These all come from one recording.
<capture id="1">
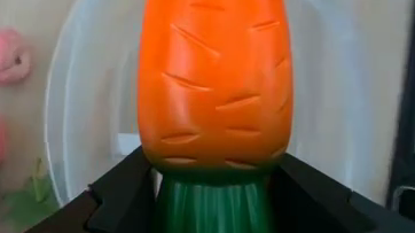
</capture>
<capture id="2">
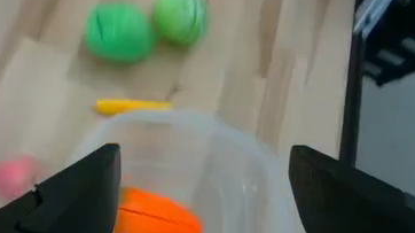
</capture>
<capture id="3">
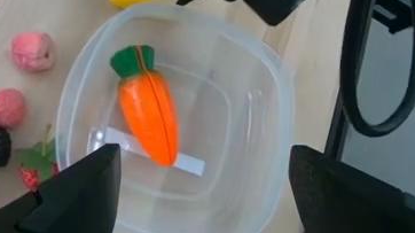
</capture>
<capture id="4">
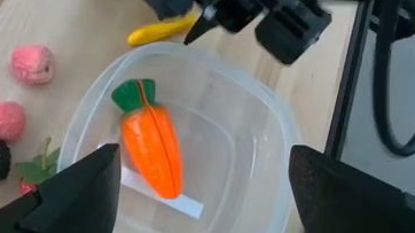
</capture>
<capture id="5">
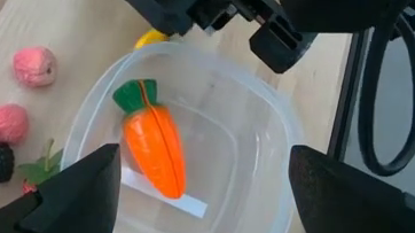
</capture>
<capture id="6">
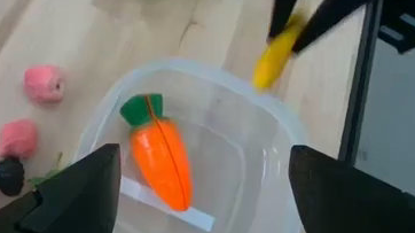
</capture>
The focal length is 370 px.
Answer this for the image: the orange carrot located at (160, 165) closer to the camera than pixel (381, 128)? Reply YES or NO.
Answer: YES.
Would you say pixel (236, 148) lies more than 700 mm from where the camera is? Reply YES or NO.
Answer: NO.
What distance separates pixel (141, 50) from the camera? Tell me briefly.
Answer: Roughly 325 mm.
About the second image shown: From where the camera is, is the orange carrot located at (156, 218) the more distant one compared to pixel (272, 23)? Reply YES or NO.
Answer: NO.
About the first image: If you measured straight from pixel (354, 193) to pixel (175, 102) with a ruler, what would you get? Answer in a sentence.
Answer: They're about 41 mm apart.
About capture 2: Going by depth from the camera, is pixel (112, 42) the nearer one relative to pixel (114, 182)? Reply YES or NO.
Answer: NO.
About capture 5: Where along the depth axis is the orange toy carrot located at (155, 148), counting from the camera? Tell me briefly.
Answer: Close to 265 mm.
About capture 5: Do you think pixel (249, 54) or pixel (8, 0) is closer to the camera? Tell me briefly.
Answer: Pixel (8, 0), by the look of it.
